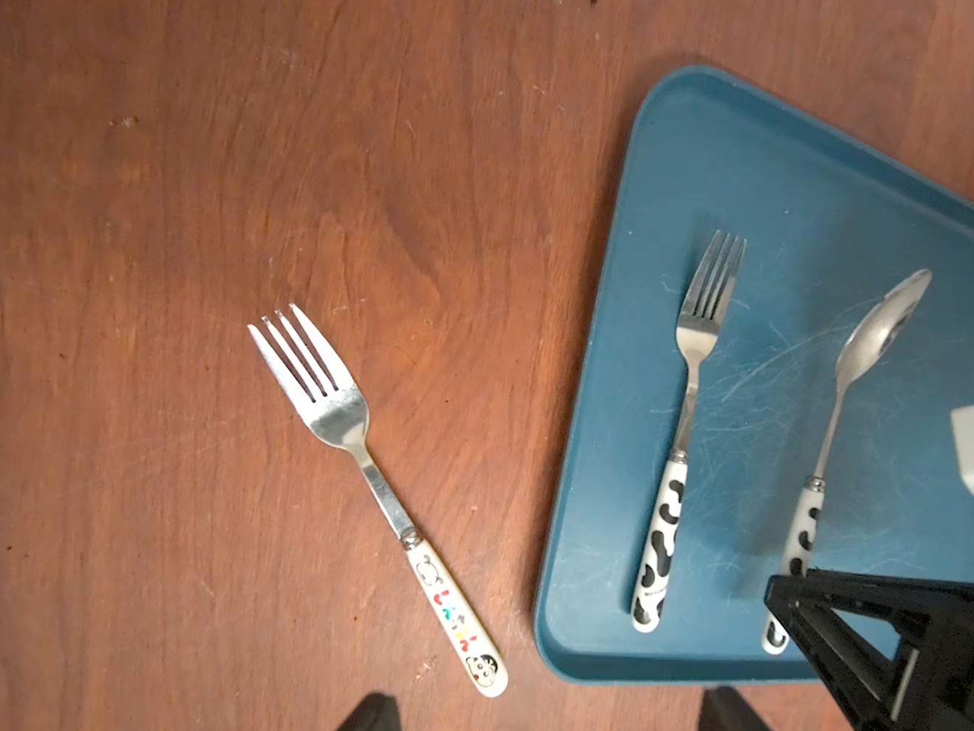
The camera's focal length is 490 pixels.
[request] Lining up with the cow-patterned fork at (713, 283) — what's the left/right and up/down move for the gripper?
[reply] right 7.3 centimeters / up 3.7 centimeters
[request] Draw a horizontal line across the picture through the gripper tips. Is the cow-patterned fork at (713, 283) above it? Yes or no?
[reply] yes
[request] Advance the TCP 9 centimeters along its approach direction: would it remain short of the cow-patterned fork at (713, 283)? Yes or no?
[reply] yes
